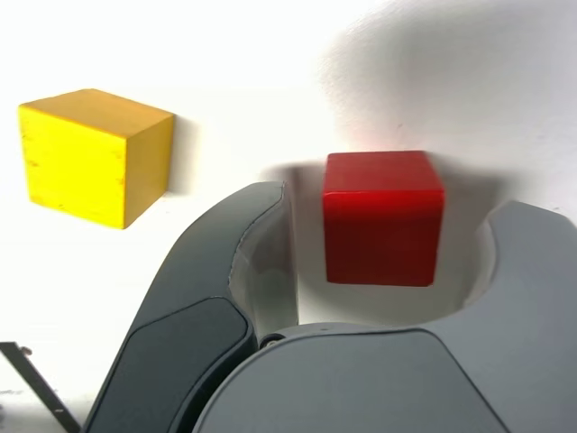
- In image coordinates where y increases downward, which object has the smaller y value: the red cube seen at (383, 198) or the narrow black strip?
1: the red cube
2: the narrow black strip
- 1: the red cube
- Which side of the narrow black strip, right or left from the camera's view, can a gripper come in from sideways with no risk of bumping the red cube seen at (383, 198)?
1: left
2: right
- 1: left
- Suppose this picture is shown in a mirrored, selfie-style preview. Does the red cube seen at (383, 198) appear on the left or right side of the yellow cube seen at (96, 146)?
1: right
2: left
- 2: left
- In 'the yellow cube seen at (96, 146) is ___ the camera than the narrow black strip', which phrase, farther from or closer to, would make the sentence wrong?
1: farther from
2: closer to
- 1: farther from
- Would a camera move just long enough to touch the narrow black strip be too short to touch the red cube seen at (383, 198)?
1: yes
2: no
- 2: no
